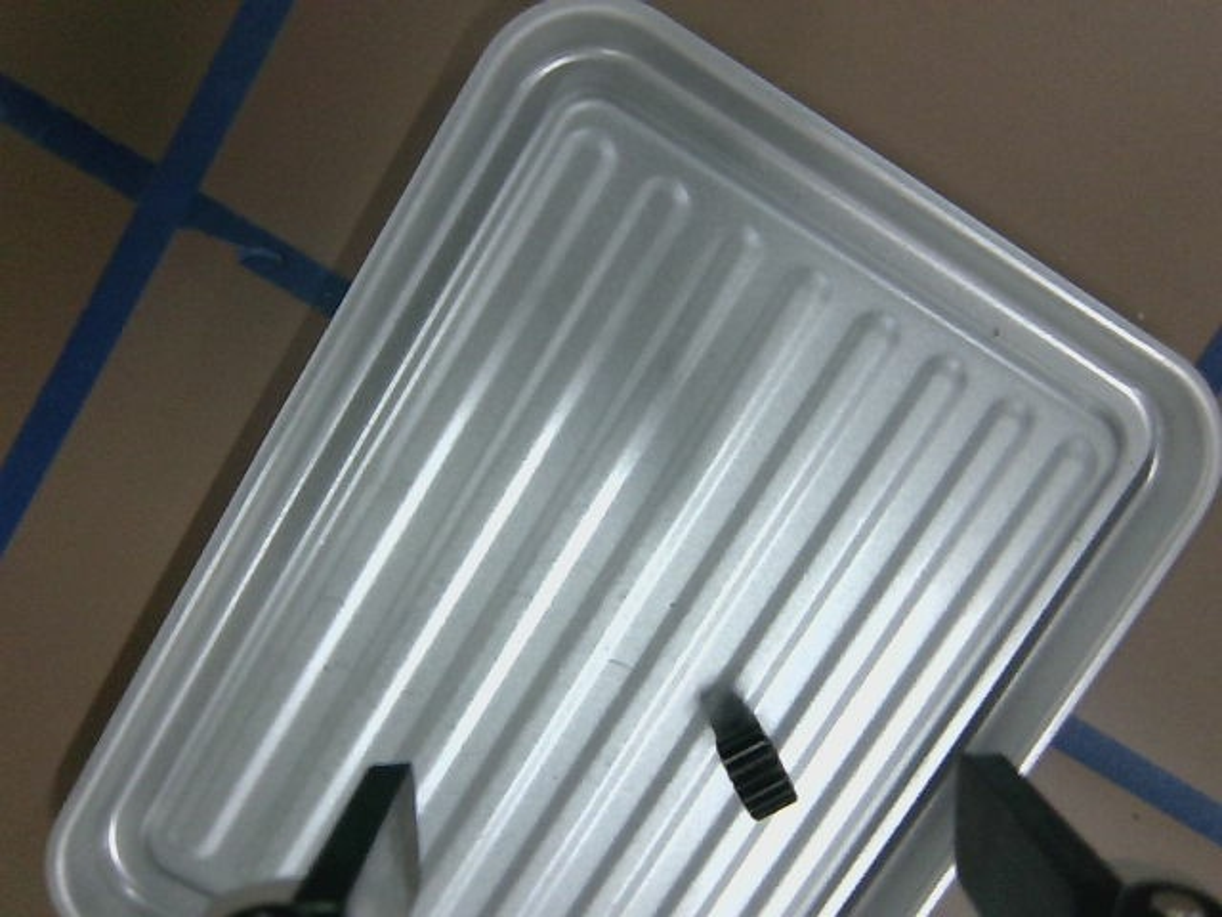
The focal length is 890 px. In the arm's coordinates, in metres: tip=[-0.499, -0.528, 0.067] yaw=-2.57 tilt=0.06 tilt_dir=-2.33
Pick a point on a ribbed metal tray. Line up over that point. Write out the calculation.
Ribbed metal tray: at (676, 405)
Going straight down, the gripper lands at: (649, 665)
Error right in the picture: about 0.008 m
Error up in the picture: about 0.065 m
Picture right, in the arm's axes = (cos(yaw), sin(yaw)) = (cos(-2.57), sin(-2.57)) = (-0.841, -0.541)
Picture up, in the arm's axes = (-sin(yaw), cos(yaw)) = (0.541, -0.841)
Move = error right * picture right + error up * picture up = 0.008 * (-0.841, -0.541) + 0.065 * (0.541, -0.841) = (0.028, -0.059) m
Goal = tip + move = (-0.499, -0.528) + (0.028, -0.059) = (-0.471, -0.587) m
Length of the move = sqrt(0.028^2 + (-0.059)^2) = 0.065 m
Lined up before the move (within 0.02 m)? 0.065 >= 0.02, so no
